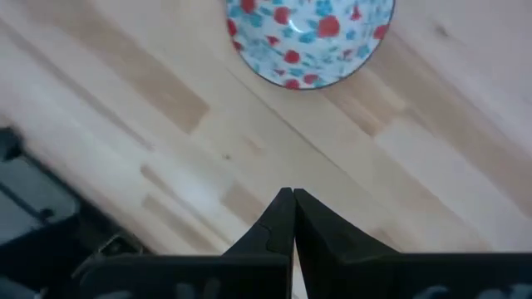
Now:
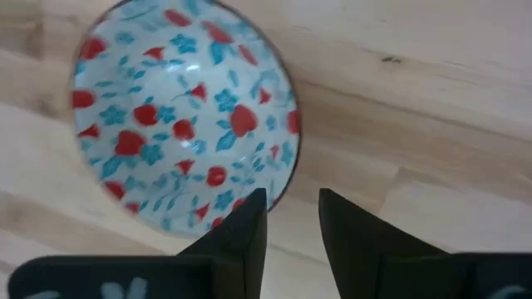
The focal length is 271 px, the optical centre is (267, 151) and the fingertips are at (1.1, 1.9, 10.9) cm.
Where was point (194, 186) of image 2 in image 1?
[275, 56]
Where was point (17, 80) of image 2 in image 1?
out of view
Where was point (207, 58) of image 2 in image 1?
out of view
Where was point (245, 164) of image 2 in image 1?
[316, 57]
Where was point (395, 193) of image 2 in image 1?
[396, 123]
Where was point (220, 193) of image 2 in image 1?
[292, 68]
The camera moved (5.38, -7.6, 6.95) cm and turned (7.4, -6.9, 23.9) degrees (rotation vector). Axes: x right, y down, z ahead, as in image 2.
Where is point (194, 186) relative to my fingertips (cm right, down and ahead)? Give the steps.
Match in image 1: (275, 56)
Lens distortion: small
Corrected for the turn = (275, 56) rotated by (-7.4, 6.9, -23.9) degrees = (275, 91)
Disparity in y = 91 − 186 = -95 px
Pixels from centre = 91 − 151 = -60 px
Depth = (focal length × move down − pixels from centre × move ahead) / disparity = (271 × (-7.6) − (-60) × 6.95) / (-95) = (-2059.6 − (-417)) / (-95) = -1642.6 / (-95) = 17.3 cm
Right of the camera = (x − centre x) × depth / focal length = (194 − 267) × 17.3 / 271 = -4.7 cm
Down from the camera = (y − centre y) × depth / focal length = (186 − 151) × 17.3 / 271 = 2.2 cm
From the fingertips = (right, down, depth) − fingertips = (-4.7, 2.2, 17.3) − (1.1, 1.9, 10.9) = (-5.8, 0.3, 6.4) cm
Would the fingertips close on that exact spot? no
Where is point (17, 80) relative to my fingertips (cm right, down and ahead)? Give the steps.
Match in image 1: out of view, so can't triangulate
Depth ≈ 20.8 cm
Right of the camera ≈ -19.5 cm
Down from the camera ≈ -5.5 cm
From the fingertips = (right, down, depth) − fingertips = (-19.5, -5.5, 20.8) − (1.1, 1.9, 10.9) = (-20.6, -7.4, 9.9) cm
Would the fingertips close on that exact spot? no
